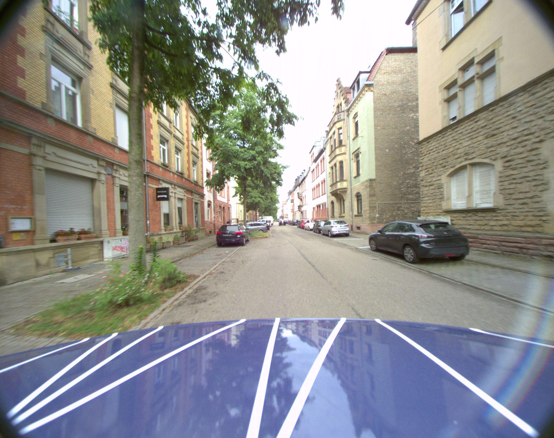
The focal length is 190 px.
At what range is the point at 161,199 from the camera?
11708mm

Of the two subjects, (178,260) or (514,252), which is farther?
(178,260)

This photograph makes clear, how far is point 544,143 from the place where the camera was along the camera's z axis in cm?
555

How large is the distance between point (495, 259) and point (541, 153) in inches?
136

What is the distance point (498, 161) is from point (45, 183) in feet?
49.8

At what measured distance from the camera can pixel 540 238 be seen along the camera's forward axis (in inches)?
226

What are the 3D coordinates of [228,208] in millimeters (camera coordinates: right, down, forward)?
(-7558, -1927, 29570)

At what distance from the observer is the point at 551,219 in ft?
18.1

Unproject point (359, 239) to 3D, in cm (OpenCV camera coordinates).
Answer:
(623, 139, 1488)

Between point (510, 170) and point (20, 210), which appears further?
point (510, 170)

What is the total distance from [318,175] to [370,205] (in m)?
18.7

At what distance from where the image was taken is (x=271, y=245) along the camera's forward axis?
1300 cm

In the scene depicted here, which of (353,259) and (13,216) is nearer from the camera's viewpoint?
(13,216)

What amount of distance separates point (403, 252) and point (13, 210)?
11838mm

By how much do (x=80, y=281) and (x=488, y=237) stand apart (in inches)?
538

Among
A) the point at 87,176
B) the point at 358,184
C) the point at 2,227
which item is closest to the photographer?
the point at 2,227

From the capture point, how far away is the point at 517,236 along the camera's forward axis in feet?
20.6

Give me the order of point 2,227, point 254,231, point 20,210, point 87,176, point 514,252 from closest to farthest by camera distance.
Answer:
point 2,227 < point 20,210 < point 514,252 < point 87,176 < point 254,231

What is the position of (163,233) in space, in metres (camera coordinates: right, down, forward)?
(-7.14, 0.79, 12.10)

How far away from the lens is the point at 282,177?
18.0 m

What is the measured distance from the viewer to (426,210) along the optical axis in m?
10.0

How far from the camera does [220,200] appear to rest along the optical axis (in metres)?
25.7

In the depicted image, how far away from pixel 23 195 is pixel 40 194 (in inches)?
14.1
